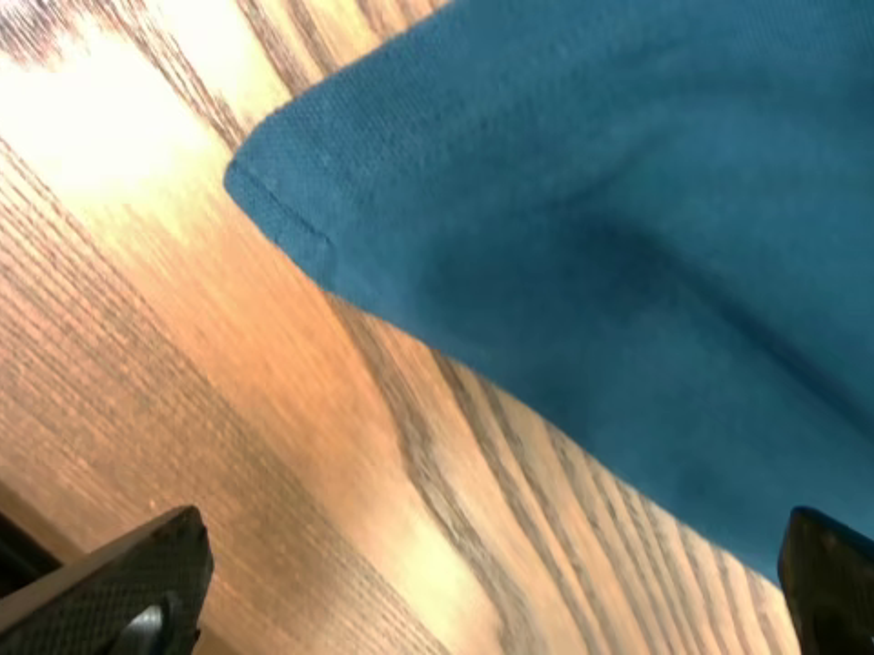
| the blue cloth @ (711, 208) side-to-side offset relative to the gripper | Right by 5cm |
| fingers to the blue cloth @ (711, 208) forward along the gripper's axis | 6cm |
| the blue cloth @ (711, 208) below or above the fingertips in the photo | Above |
